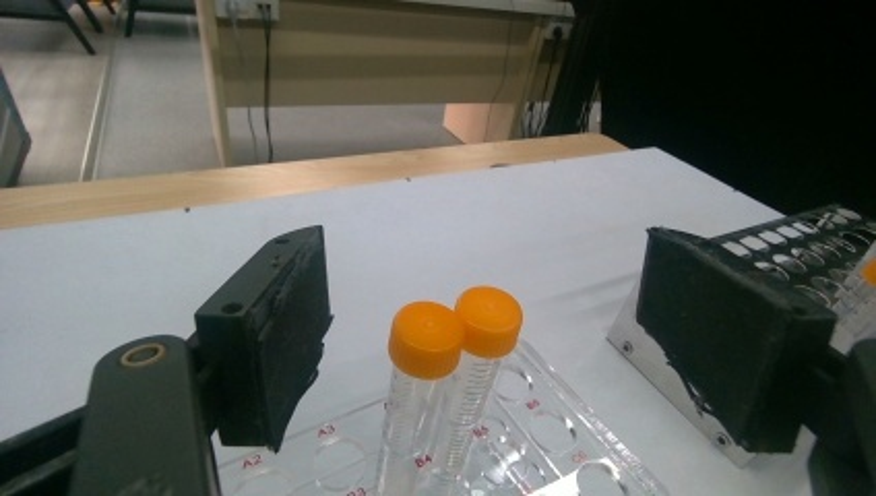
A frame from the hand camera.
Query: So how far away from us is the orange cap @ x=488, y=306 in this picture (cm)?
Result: ~13.5 centimetres.
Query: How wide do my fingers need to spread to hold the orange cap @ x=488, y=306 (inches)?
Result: ~0.7 inches.
